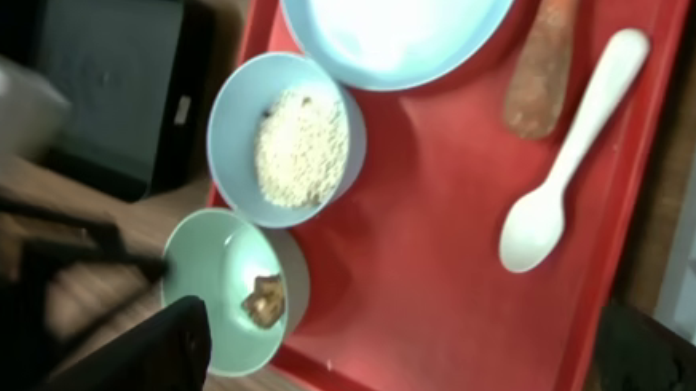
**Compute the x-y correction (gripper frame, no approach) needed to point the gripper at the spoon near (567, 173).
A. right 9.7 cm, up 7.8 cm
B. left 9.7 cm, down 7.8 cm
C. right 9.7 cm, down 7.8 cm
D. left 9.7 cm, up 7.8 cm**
C

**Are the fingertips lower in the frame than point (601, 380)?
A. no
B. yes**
A

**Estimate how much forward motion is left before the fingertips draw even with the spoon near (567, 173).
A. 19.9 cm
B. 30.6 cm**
A

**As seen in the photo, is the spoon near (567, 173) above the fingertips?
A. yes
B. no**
A

